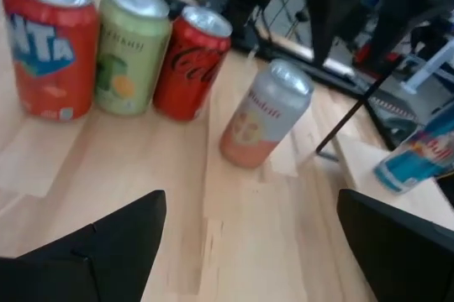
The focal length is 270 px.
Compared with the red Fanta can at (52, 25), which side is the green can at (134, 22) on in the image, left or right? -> right
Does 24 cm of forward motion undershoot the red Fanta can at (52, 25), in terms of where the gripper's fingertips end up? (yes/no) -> no
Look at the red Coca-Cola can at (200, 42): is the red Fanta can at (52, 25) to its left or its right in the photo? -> left
